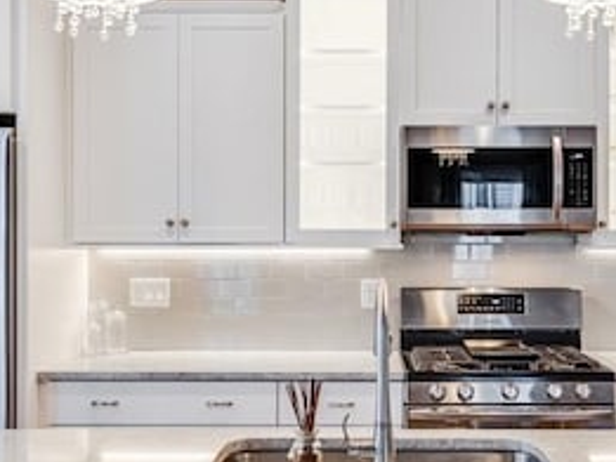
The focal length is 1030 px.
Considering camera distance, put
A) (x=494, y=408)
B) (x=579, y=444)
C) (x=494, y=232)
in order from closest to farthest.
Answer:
(x=579, y=444), (x=494, y=408), (x=494, y=232)

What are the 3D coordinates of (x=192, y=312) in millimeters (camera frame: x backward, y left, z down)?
(-4510, 500, 356)

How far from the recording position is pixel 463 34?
410 cm

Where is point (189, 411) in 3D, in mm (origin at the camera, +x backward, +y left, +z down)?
(-3870, 439, 677)

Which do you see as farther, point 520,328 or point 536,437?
point 520,328

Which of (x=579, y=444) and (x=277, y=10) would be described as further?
(x=277, y=10)

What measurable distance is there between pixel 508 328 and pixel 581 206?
0.65 metres

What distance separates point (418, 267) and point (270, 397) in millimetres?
967

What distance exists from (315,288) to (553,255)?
104cm

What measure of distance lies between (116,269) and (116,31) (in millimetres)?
1015

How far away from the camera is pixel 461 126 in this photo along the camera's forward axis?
13.5 feet

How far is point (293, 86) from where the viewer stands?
416 cm

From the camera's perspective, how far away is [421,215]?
410 centimetres

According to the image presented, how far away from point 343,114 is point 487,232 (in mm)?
800

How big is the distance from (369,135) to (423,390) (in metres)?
1.07

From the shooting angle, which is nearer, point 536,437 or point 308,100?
point 536,437

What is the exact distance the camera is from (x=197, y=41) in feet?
13.8

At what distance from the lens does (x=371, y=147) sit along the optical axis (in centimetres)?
415

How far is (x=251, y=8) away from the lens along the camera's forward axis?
4187 mm

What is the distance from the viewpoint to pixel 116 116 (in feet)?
13.8

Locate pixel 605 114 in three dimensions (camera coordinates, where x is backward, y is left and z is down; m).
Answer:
(-4.06, -1.19, -0.47)

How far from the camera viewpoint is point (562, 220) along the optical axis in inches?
159

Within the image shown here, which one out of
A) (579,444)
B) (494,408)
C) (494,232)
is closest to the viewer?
(579,444)
